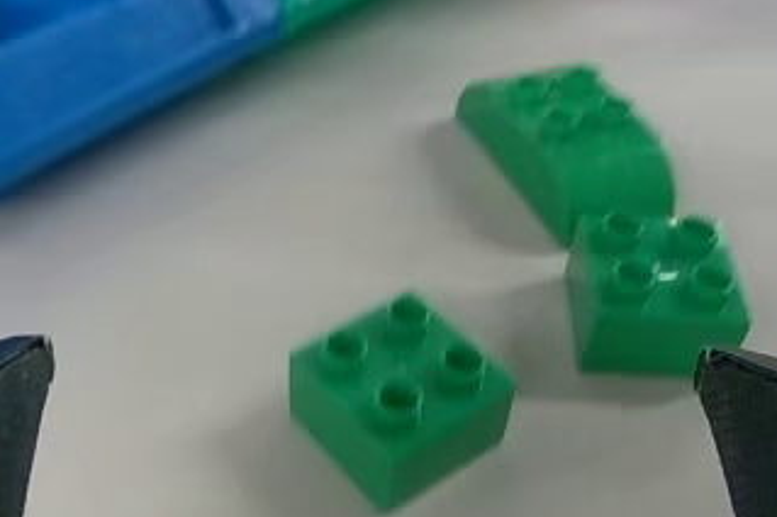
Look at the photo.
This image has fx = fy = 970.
Is the green four-studded brick at (658, 298)'s pixel column index in the image lower than the green block at (398, 396)'s?
no
If a robot correctly reported which side of the green four-studded brick at (658, 298) the green block at (398, 396) is on, what did it report, right or left?
left
Suppose the picture is drawn on a screen starting at its top row. Which shows up first, the green block at (398, 396) or the green four-studded brick at (658, 298)?
the green four-studded brick
